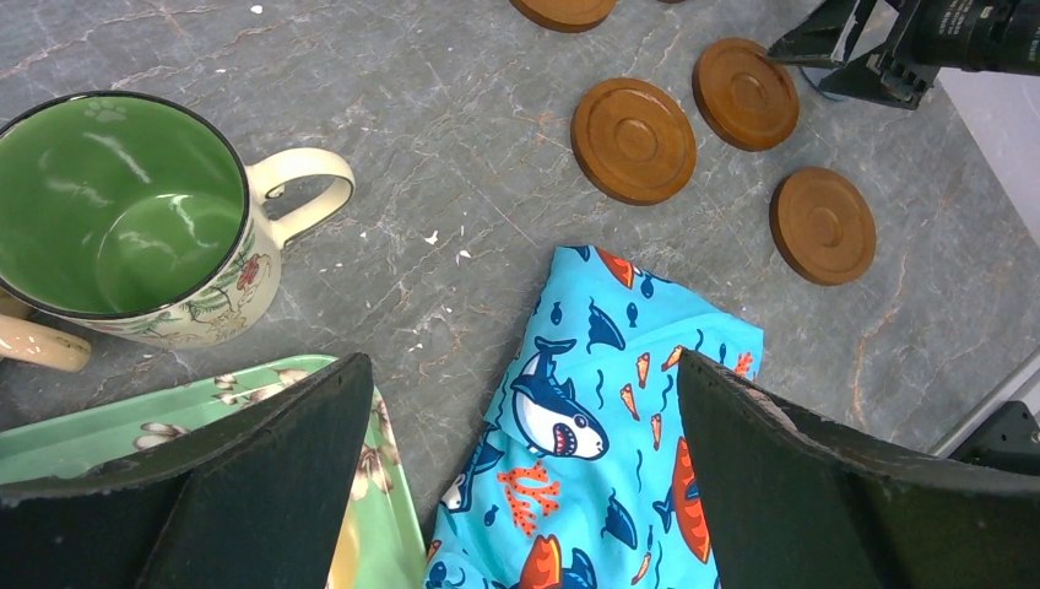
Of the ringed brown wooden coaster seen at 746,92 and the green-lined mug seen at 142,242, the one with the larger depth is the ringed brown wooden coaster.
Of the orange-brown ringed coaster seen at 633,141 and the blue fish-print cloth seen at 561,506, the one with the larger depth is the orange-brown ringed coaster.
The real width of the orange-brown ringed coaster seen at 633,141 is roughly 10.8 centimeters.
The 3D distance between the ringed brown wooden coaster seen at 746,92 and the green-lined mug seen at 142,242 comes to 48.6 centimeters.
